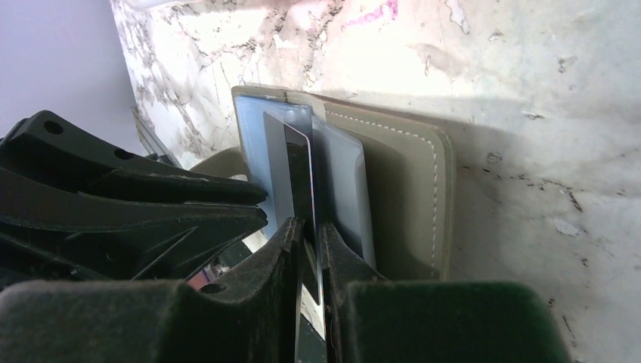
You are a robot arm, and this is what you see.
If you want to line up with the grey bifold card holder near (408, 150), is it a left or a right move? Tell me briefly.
That's right.
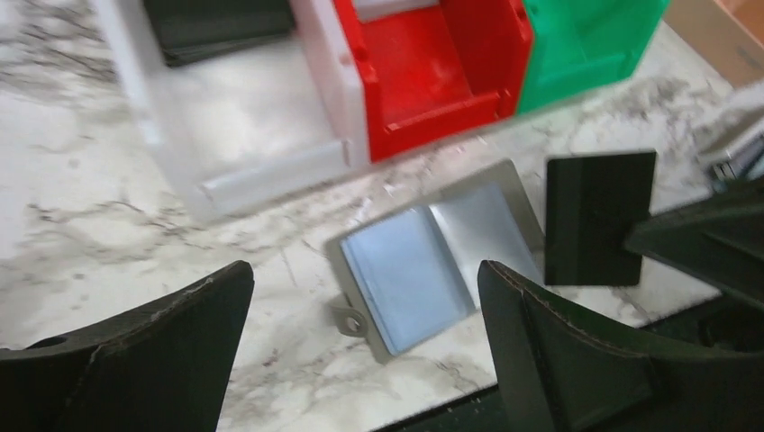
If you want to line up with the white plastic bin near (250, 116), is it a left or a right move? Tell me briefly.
That's left.
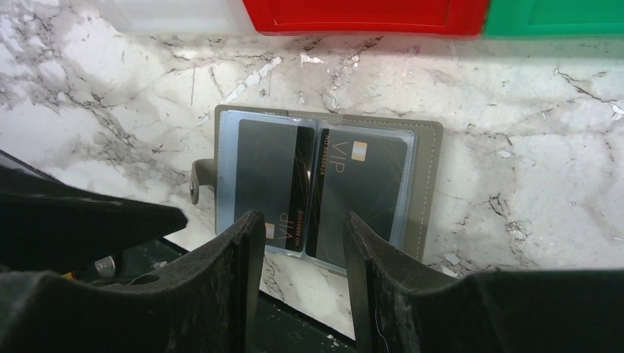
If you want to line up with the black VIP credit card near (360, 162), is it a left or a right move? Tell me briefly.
That's right.
